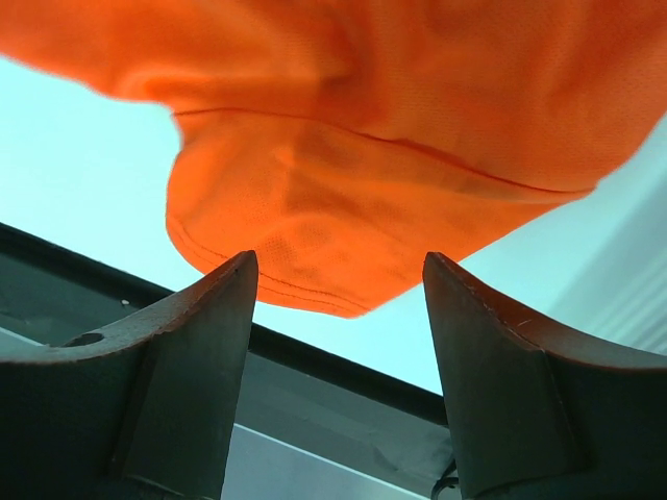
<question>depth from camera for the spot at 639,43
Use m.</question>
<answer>0.138m</answer>
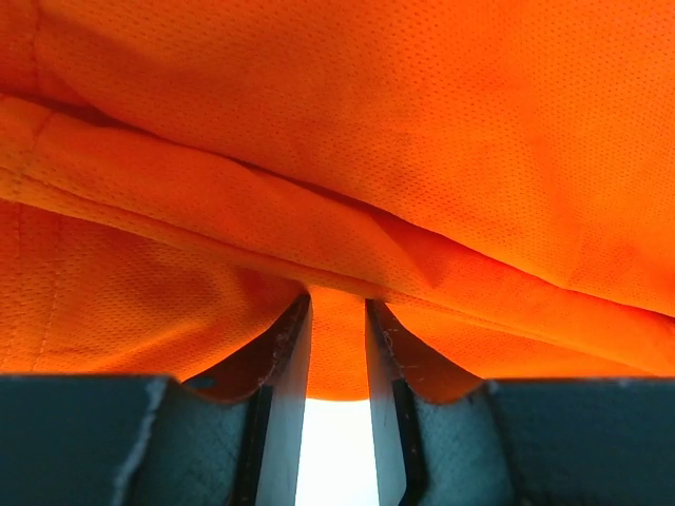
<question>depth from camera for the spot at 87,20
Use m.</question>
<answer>0.087m</answer>
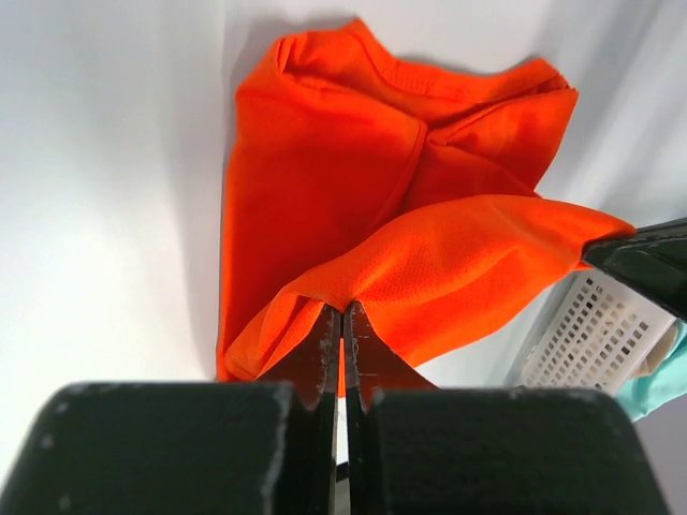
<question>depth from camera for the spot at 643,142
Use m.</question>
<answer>0.378m</answer>
